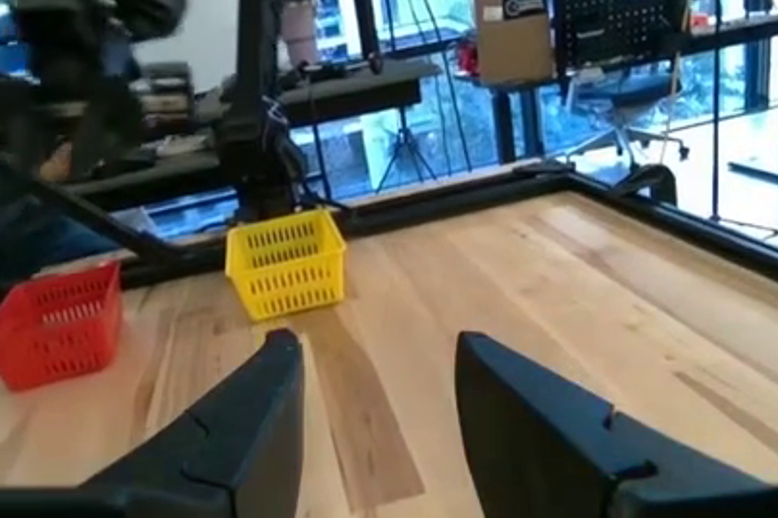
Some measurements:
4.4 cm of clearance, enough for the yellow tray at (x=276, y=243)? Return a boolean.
False
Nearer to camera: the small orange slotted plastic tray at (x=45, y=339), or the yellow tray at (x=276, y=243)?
The small orange slotted plastic tray
